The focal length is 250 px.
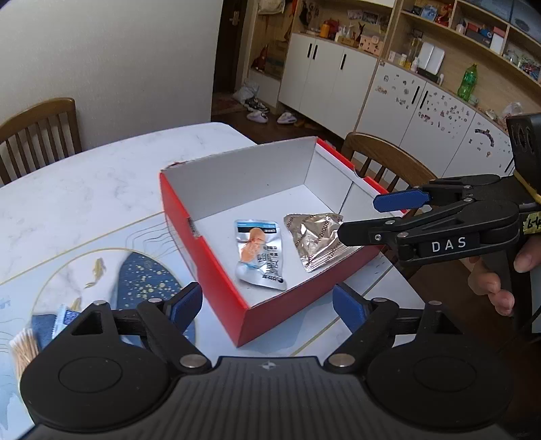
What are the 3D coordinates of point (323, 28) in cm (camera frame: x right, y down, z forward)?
(51.6, -185.5, 182.1)

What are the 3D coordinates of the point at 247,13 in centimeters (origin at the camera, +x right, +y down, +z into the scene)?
(-24.3, -243.3, 214.4)

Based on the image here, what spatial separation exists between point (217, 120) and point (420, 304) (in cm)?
243.2

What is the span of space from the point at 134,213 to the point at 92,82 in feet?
2.87

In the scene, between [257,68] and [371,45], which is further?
[257,68]

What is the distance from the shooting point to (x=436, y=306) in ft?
0.27

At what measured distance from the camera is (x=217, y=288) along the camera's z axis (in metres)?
0.24

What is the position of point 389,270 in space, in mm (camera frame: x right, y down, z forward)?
(200, 74, 383)

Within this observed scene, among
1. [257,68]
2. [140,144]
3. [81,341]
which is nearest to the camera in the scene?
[81,341]

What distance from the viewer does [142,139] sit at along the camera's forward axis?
53.2cm

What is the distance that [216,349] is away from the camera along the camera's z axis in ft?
0.85

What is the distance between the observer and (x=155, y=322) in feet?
0.25

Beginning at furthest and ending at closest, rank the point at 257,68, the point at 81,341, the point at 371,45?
the point at 257,68 > the point at 371,45 > the point at 81,341

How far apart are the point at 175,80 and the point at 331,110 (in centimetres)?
142.8

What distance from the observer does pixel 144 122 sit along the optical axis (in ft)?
3.50

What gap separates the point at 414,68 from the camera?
140.3 centimetres

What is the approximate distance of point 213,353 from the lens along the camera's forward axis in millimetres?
256

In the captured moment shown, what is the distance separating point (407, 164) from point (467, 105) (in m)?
1.14

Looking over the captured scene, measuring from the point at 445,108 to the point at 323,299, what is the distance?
5.518ft

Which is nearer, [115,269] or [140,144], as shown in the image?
[115,269]

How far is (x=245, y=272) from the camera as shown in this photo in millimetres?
317

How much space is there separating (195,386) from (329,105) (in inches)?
90.39

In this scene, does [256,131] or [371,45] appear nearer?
[371,45]
